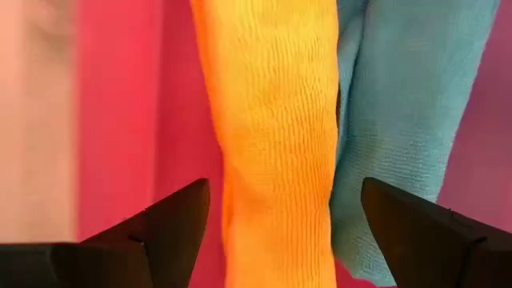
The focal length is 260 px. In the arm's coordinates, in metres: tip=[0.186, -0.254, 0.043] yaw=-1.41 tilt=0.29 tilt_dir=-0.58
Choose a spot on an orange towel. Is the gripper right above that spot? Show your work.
Orange towel: at (275, 144)
Spot straight below the gripper: (282, 191)
Gap right in the image ≈ -0.006 m
Gap up in the image ≈ 0.021 m
Image right, in the arm's axes = (cos(yaw), sin(yaw)) = (cos(-1.41), sin(-1.41)) = (0.160, -0.987)
Image up, in the arm's axes = (-sin(yaw), cos(yaw)) = (0.987, 0.160)
Move = gap right × image right + gap up × image up = -0.006 × (0.160, -0.987) + 0.021 × (0.987, 0.160) = (0.020, 0.009) m
Goal = tip + move = (0.186, -0.254) + (0.020, 0.009) = (0.206, -0.245) m
Length of the move = √(0.020² + 0.009²) = 0.022 m
Lined up (within 0.02 m)? 0.022 ≥ 0.02, so no
